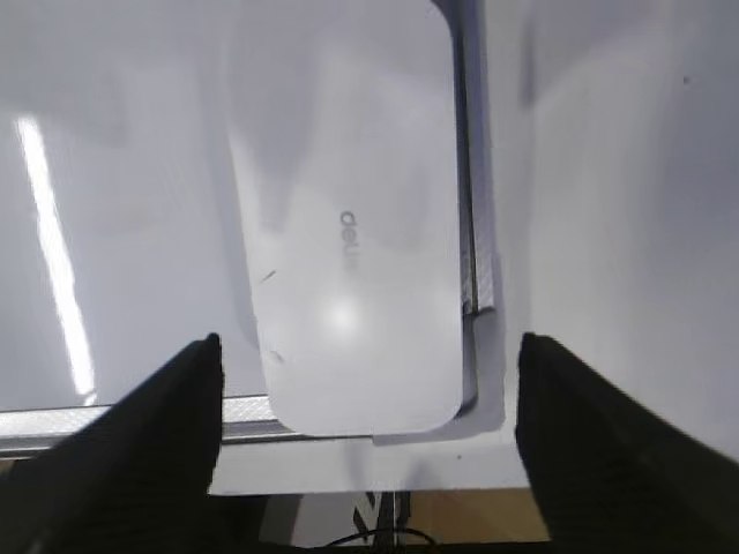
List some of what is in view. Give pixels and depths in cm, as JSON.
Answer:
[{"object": "eraser", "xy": [348, 231], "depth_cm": 16.4}]

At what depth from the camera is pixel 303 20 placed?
0.510ft

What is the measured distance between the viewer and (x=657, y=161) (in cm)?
19.5

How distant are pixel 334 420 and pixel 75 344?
0.11m

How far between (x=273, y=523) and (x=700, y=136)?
235mm

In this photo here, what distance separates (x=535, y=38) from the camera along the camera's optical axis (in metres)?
0.18

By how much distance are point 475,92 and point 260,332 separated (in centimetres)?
10.6

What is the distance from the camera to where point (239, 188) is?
0.540ft

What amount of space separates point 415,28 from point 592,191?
3.50 inches

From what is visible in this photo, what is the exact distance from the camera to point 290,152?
0.16m

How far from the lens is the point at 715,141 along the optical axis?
19.3 cm

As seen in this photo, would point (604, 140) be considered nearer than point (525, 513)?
Yes

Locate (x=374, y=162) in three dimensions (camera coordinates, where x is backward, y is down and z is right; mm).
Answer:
(-159, -26, 1)

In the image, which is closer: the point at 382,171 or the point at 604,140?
the point at 382,171

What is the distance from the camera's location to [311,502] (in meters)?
0.25

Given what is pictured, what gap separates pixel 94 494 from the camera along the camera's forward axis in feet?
0.22

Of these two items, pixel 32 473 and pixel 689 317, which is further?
pixel 689 317

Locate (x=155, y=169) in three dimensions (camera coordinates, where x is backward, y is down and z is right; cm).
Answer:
(-19.9, -3.0, -7.6)
